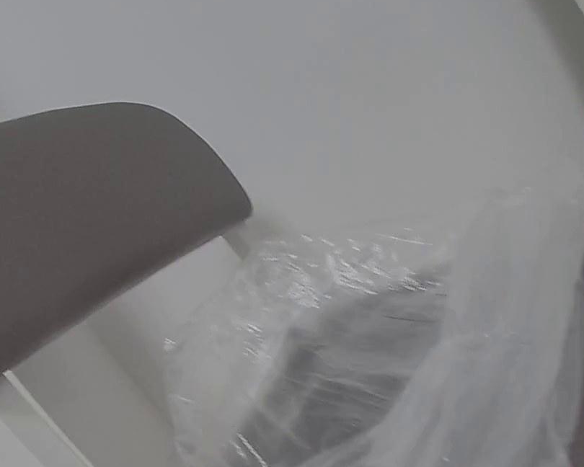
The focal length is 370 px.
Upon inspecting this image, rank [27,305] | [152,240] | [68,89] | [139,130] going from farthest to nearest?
[68,89]
[139,130]
[152,240]
[27,305]

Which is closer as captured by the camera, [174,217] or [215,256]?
[174,217]

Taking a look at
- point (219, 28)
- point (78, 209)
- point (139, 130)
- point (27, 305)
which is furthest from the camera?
point (219, 28)

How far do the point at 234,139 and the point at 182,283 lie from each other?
0.25 m

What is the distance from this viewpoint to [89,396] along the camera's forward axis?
37.3cm

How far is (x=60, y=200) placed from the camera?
0.28 meters

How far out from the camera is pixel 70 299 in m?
0.25

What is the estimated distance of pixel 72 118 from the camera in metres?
0.35

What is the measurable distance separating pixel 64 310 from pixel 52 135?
0.599 feet

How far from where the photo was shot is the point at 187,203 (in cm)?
39.2

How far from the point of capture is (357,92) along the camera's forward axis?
69.4 centimetres

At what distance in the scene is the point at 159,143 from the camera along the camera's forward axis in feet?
1.36

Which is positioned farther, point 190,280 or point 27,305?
point 190,280

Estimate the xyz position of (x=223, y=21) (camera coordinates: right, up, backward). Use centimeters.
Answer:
(-10.7, 38.1, -64.8)

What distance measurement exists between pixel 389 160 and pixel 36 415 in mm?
662

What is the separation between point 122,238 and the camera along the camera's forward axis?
1.015 feet

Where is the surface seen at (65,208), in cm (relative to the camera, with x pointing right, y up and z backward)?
(-18.5, 3.1, -28.4)

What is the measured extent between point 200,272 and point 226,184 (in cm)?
19.0

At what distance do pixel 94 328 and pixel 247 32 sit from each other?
0.57 m

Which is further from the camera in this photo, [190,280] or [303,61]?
[303,61]

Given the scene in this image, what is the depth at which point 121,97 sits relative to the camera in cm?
59.3

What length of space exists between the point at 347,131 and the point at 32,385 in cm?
61.5

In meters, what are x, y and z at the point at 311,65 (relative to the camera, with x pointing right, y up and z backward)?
(0.040, 0.300, -0.678)
